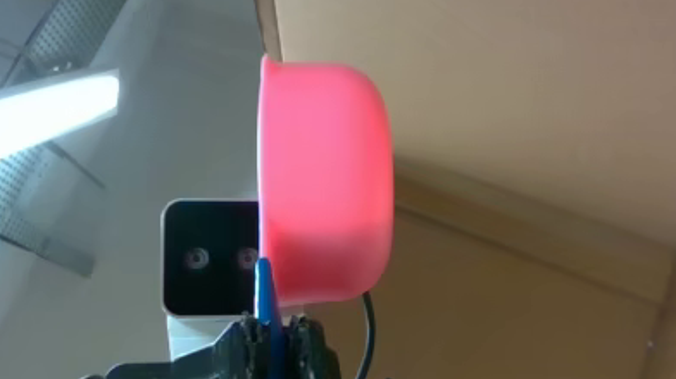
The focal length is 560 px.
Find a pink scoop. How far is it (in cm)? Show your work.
Location: (325, 138)
Endpoints: (325, 64), (325, 300)
Size in pixels = 300 - 64 = 236 px
Actual size: about 6.3 cm
Depth = focal length * actual size / size in pixels = 560 * 6.3 / 236 = 14.9 cm
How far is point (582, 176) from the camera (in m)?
0.91
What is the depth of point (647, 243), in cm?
97.9
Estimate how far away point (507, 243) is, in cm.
101.7
